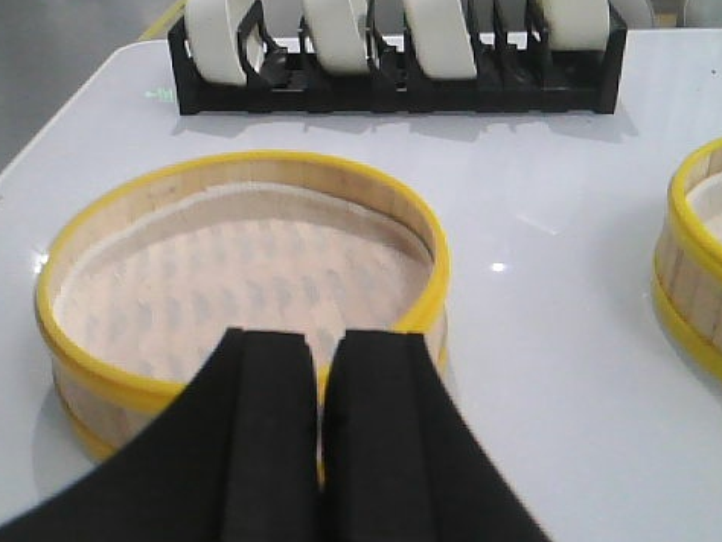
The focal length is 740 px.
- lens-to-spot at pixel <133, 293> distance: 0.43 meters.
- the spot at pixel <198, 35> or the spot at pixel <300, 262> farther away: The spot at pixel <198, 35>.
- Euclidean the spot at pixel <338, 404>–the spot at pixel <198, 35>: 0.62 meters.
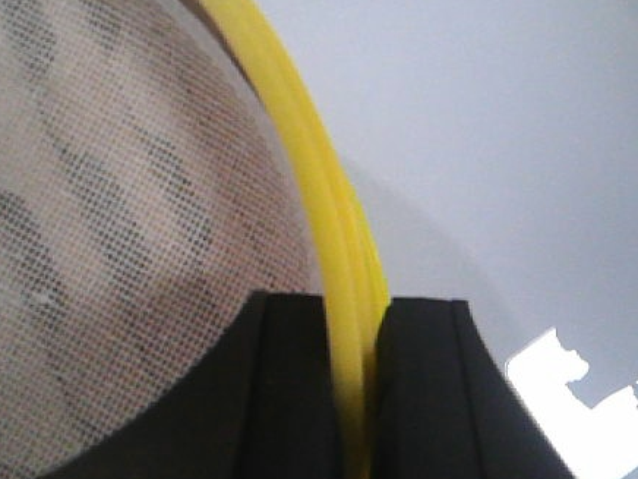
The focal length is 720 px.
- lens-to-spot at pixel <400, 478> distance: 0.08 meters.
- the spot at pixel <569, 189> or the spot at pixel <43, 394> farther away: The spot at pixel <569, 189>.
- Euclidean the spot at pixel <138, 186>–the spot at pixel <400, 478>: 0.09 meters.
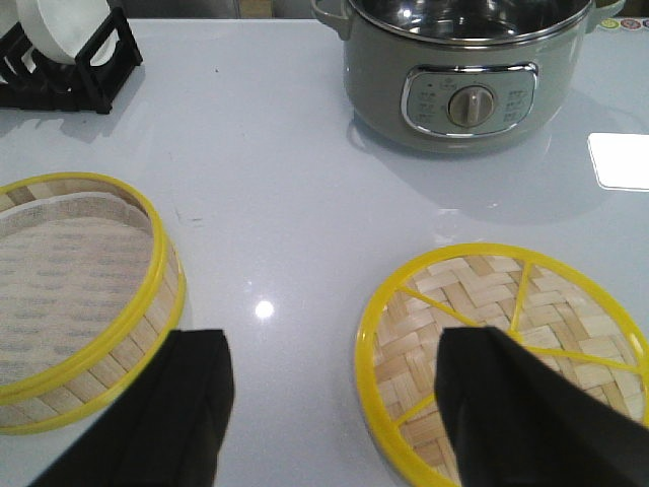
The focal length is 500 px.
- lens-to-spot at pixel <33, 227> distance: 0.47 meters.
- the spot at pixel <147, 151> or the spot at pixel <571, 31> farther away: The spot at pixel <147, 151>.
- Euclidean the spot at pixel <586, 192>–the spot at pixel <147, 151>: 0.47 meters.
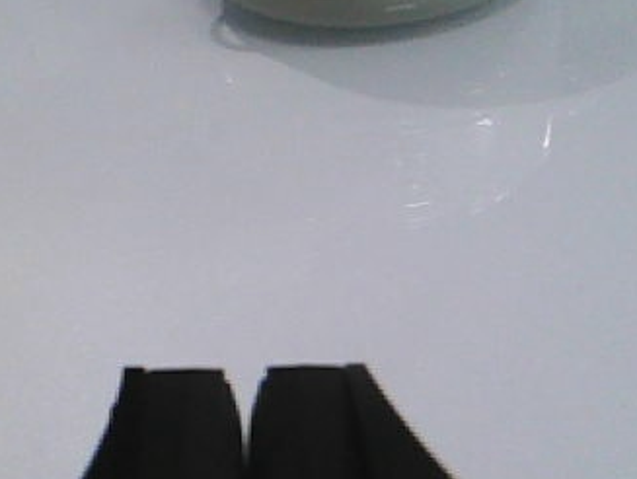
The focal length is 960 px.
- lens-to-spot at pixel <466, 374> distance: 0.37 meters.
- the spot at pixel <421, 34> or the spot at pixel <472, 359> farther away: The spot at pixel <421, 34>.
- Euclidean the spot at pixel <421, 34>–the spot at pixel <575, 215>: 0.20 meters.
